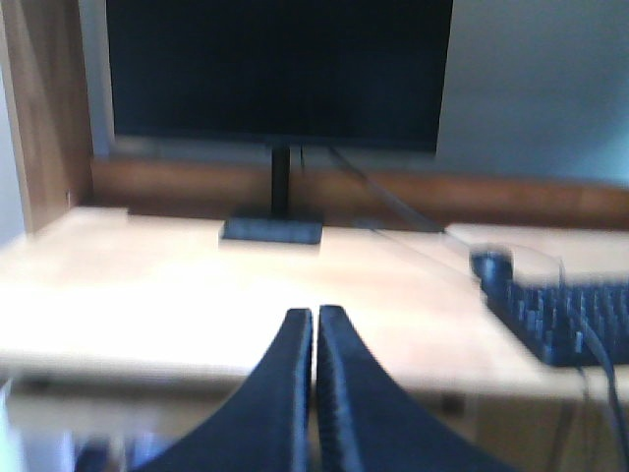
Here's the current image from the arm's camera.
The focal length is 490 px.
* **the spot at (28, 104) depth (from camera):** 767 millimetres
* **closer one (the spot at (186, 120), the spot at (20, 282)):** the spot at (20, 282)
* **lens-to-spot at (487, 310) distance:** 667 millimetres
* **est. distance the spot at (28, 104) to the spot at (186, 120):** 237 millimetres
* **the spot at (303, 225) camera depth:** 895 millimetres
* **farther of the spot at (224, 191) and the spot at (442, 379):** the spot at (224, 191)
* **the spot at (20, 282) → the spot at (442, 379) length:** 556 millimetres
